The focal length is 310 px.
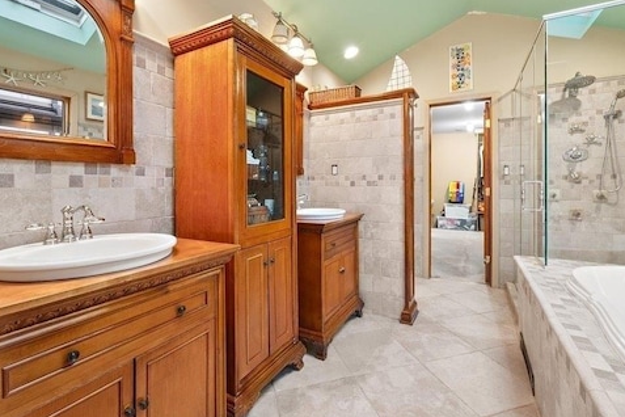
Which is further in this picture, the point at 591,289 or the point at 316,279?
the point at 316,279

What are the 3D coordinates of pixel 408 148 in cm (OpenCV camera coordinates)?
(79, -50, 250)

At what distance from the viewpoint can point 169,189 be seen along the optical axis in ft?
5.26

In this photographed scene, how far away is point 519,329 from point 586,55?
247 centimetres

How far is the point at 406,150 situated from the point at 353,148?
476 millimetres

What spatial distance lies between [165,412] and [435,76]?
12.4ft

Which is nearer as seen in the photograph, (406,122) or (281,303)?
(281,303)

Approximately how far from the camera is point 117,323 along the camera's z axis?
903 mm

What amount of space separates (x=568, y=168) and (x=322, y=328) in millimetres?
2527

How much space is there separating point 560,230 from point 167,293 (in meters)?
2.90

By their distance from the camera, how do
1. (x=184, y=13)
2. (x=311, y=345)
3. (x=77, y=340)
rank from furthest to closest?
(x=311, y=345), (x=184, y=13), (x=77, y=340)

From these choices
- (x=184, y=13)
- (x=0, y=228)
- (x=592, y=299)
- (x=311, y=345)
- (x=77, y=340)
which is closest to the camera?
(x=77, y=340)

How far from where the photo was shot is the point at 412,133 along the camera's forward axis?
8.37 feet

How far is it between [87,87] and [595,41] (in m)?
3.83

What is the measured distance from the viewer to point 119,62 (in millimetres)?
1345

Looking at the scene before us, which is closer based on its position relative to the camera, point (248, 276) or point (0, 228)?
point (0, 228)

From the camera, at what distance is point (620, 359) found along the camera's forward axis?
40.0 inches

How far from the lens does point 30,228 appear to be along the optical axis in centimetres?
112

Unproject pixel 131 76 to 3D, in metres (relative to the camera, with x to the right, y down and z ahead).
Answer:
(-0.84, -0.62, 1.39)

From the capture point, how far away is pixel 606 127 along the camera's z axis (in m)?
2.54

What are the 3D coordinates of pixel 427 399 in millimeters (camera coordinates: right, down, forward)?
(598, 976, 1671)

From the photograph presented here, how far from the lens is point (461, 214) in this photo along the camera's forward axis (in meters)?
7.05

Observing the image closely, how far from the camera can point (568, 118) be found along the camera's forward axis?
262cm
